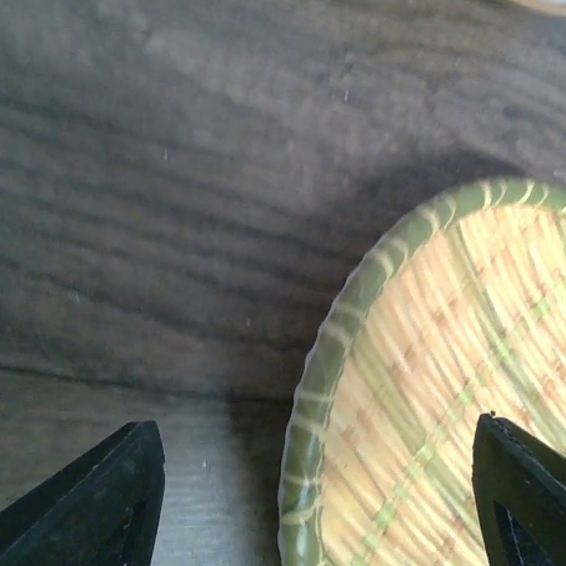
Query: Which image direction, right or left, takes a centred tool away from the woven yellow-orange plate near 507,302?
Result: left
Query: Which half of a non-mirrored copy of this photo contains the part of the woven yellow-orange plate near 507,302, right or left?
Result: right
